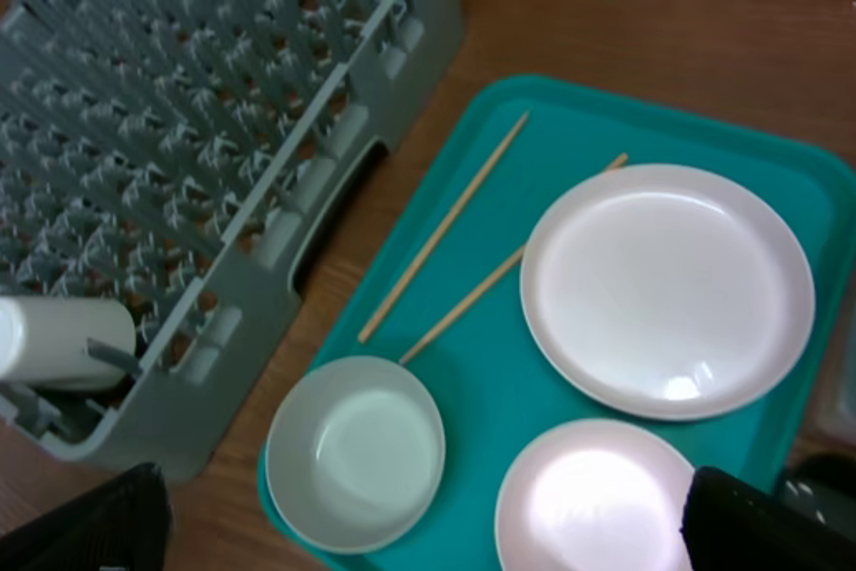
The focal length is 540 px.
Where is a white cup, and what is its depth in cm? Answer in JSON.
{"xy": [48, 339], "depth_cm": 36.6}
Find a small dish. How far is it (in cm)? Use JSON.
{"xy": [596, 508], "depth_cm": 32.5}
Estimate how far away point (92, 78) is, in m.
0.574
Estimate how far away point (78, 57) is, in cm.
58.7
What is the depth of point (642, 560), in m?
0.310
